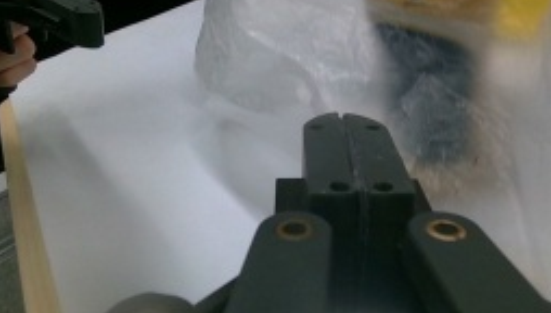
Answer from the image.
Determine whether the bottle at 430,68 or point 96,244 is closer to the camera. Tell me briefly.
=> It's the bottle at 430,68.
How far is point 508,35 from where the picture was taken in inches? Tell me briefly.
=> Looks like 6.7 inches.
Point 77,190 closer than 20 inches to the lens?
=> yes
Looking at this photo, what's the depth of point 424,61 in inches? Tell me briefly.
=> It's 7.8 inches away.
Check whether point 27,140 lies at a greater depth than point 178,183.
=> yes
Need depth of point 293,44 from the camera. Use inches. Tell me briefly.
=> The camera is 8.5 inches from point 293,44.
